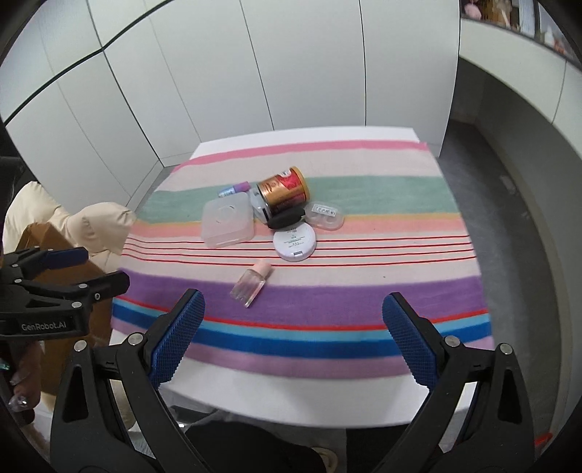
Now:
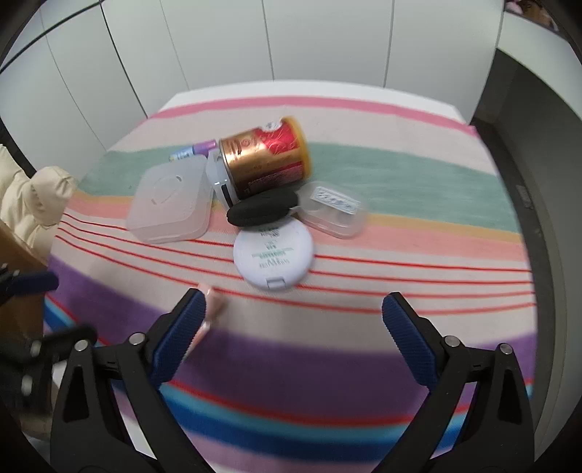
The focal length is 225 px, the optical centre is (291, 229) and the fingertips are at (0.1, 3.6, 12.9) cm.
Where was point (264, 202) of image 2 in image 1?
[287, 214]
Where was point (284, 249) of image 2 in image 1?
[300, 237]
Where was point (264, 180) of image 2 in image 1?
[285, 204]
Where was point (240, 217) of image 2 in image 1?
[275, 224]
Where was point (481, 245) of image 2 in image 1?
[423, 224]
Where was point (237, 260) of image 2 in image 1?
[276, 246]
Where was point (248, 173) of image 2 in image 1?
[277, 200]
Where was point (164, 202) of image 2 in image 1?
[225, 221]
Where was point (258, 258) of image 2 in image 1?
[287, 243]
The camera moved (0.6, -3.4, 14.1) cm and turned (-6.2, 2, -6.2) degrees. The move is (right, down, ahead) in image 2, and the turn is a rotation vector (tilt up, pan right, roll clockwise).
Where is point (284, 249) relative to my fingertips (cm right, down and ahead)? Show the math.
In image 1: (300, 237)
Lens distortion: small
Without the rotation = (300, 237) rotated by (6.2, -2, 6.2) degrees = (293, 213)
Parallax in y = 213 - 249 = -36 px
Pixels from centre = 213 - 229 = -16 px
Depth = (focal length * move down - pixels from centre * move ahead) / parallax = (225 * (-3.4) - (-16) * 14.1) / (-36) = (-765 - (-225.6)) / (-36) = -539.4 / (-36) = 15.0 cm
Right of the camera = (x - centre x) * depth / focal length = (284 - 291) * 15.0 / 225 = -0.5 cm
Down from the camera = (y - centre y) * depth / focal length = (249 - 229) * 15.0 / 225 = 1.3 cm
Offset = (right, down, depth) - fingertips = (-0.5, 1.3, 15.0) - (0.1, 3.6, 12.9) = (-0.6, -2.3, 2.1) cm
Would the fingertips close on that exact spot? no
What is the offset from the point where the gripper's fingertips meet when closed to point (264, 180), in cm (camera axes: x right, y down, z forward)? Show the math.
In image 1: (285, 204)
Lens distortion: small
Without the rotation = (285, 204) rotated by (6.2, -2, 6.2) degrees = (281, 178)
Parallax in x = 281 - 264 = 17 px
Pixels from centre = 281 - 291 = -10 px
Depth = (focal length * move right - pixels from centre * move ahead) / parallax = (225 * 0.6 - (-10) * 14.1) / 17 = (135 - (-141)) / 17 = 276 / 17 = 16.2 cm
Right of the camera = (x - centre x) * depth / focal length = (264 - 291) * 16.2 / 225 = -1.9 cm
Down from the camera = (y - centre y) * depth / focal length = (180 - 229) * 16.2 / 225 = -3.5 cm
Offset = (right, down, depth) - fingertips = (-1.9, -3.5, 16.2) - (0.1, 3.6, 12.9) = (-2.0, -7.1, 3.3) cm
Would the fingertips close on that exact spot? no
